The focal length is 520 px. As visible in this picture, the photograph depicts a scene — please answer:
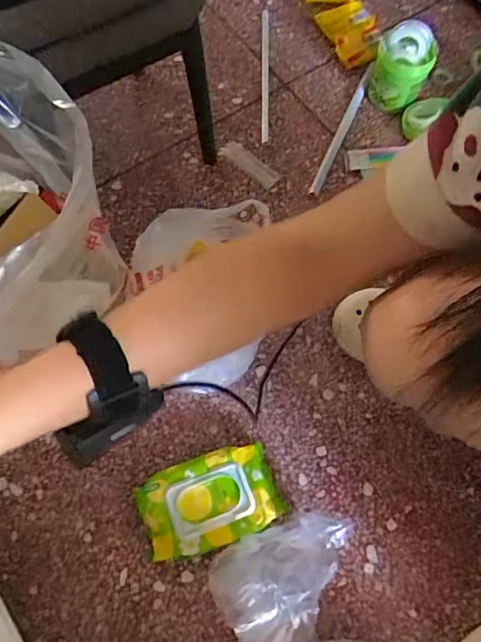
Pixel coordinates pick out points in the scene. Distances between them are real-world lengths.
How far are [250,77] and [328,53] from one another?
0.177m

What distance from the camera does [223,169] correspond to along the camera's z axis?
89.2cm

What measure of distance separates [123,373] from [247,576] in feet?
1.240

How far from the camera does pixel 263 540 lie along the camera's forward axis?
60.4 cm

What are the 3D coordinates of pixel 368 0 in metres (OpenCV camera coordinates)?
(0.273, -0.685, 1.104)

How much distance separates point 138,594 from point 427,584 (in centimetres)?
35.0

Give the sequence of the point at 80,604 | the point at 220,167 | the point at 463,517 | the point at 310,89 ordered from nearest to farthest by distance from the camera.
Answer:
the point at 80,604 → the point at 463,517 → the point at 220,167 → the point at 310,89

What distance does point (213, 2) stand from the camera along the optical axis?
3.588 feet

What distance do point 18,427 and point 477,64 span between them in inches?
42.49

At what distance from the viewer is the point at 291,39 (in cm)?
106.9

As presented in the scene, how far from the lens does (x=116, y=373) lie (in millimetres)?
291

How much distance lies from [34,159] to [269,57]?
31.07 inches

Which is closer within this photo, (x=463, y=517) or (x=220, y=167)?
(x=463, y=517)

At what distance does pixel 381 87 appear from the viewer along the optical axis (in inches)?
36.75

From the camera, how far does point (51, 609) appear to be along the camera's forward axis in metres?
0.601

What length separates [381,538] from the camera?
650 millimetres

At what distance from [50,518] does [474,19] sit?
121.2cm

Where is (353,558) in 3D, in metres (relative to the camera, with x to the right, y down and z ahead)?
(0.142, 0.298, 0.647)

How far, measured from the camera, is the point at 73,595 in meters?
0.608

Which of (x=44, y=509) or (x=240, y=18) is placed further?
(x=240, y=18)

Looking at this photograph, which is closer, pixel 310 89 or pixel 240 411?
pixel 240 411

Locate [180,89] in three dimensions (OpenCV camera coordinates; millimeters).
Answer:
(-114, -439, 976)

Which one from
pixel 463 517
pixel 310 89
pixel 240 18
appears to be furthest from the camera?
pixel 240 18
